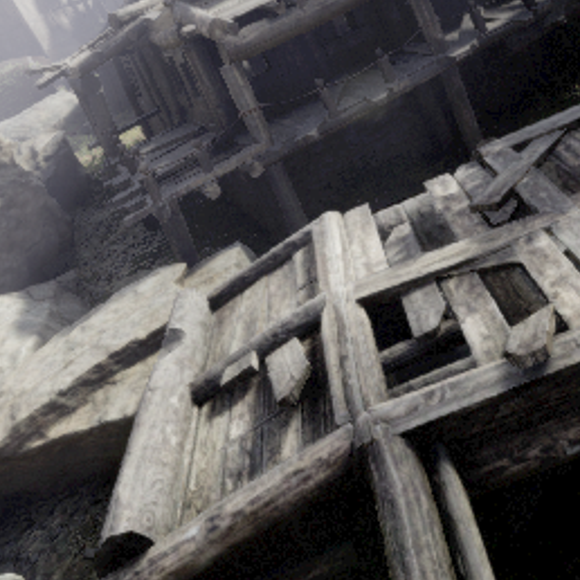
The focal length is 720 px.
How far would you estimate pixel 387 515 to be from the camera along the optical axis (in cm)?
502

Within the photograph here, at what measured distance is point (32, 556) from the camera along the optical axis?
1149 centimetres

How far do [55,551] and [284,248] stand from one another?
223 inches

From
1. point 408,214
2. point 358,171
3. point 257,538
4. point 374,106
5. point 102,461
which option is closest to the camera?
point 257,538

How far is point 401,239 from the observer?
27.6 ft

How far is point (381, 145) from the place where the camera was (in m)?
17.8

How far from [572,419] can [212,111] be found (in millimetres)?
12647

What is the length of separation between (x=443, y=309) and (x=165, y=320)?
20.0ft

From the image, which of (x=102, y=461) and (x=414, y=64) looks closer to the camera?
(x=102, y=461)

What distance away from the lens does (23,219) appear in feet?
66.9

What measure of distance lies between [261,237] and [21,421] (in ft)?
26.5

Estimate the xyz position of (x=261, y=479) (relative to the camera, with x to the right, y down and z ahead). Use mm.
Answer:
(-178, 1435, 5886)

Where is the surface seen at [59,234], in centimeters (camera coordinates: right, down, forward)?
(-656, -176, 2185)

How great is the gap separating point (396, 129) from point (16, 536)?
11.8 meters

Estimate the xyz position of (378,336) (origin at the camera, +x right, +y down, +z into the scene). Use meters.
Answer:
(0.96, 0.44, 7.50)

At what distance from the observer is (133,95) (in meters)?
29.5

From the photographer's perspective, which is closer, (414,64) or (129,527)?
(129,527)

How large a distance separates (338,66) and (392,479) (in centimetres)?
1365

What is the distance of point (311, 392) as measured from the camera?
266 inches

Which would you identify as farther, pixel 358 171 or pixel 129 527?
pixel 358 171

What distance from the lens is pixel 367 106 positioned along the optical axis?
14958 mm

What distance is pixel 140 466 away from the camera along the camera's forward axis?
22.2 ft

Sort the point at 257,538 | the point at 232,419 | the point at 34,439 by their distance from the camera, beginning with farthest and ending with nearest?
the point at 34,439, the point at 232,419, the point at 257,538
